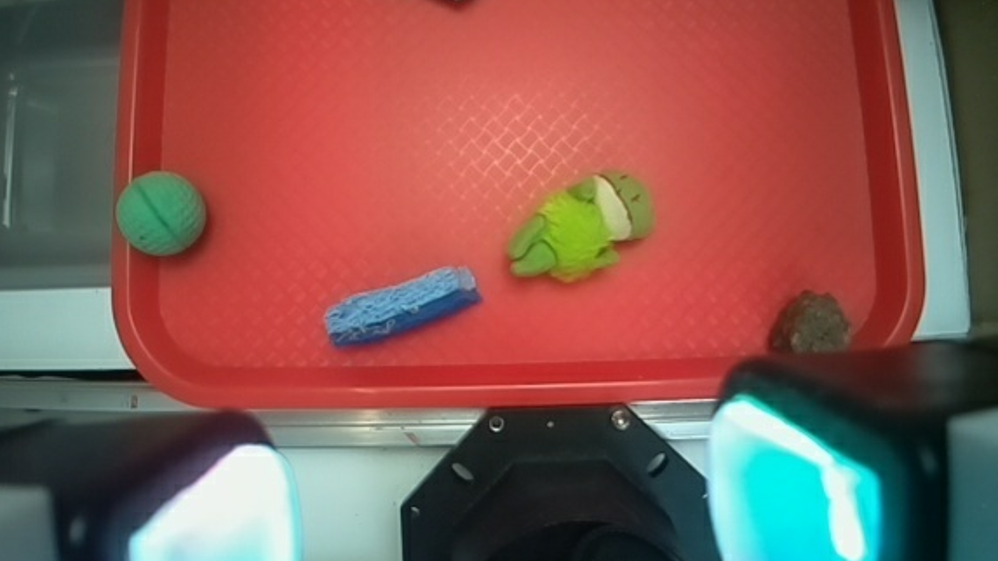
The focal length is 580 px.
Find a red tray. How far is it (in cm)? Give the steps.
Position in the image: (504, 25)
Endpoints: (118, 126), (907, 112)
Size in the image = sqrt((907 - 118)^2 + (126 - 112)^2) = 789 px
Physical size ≈ 42.2 cm
Depth = focal length * physical size / size in the image = 580 * 42.2 / 789 = 31.0 cm
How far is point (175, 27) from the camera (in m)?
0.31
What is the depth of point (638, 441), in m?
0.28
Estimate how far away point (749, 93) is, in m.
0.31
